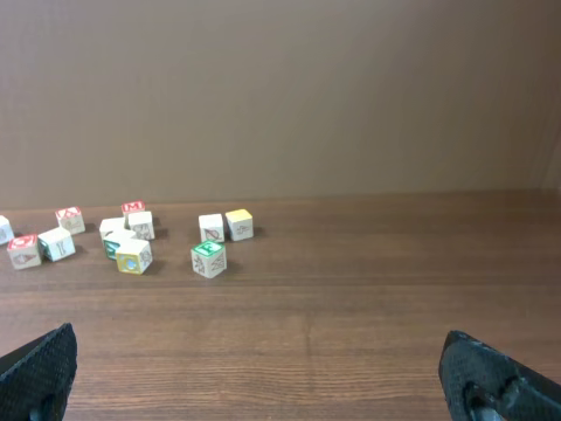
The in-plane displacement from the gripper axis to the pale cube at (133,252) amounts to 14.7cm to the left and 15.8cm down.
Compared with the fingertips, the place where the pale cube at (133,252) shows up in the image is higher.
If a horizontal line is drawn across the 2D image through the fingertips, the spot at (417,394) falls below it.
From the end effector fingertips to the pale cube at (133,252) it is 37.7cm.
